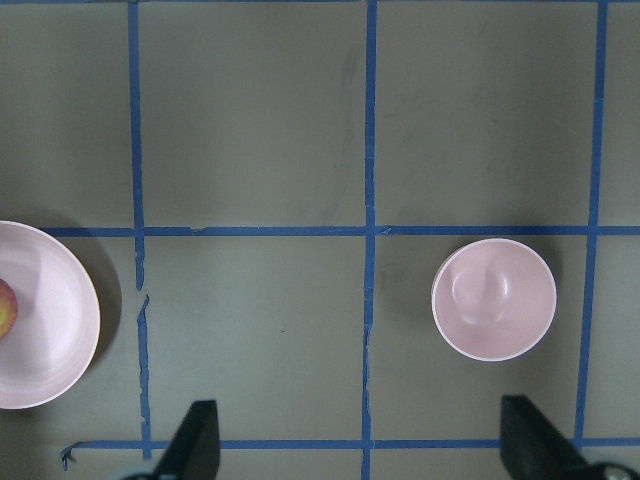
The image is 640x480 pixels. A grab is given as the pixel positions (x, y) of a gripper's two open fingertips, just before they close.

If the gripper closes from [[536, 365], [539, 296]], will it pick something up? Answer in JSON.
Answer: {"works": false, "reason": "finger_hits_object"}

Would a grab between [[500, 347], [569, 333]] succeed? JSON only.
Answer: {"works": false, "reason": "finger_hits_object"}

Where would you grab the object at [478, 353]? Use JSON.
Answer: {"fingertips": [[489, 363], [496, 293]]}

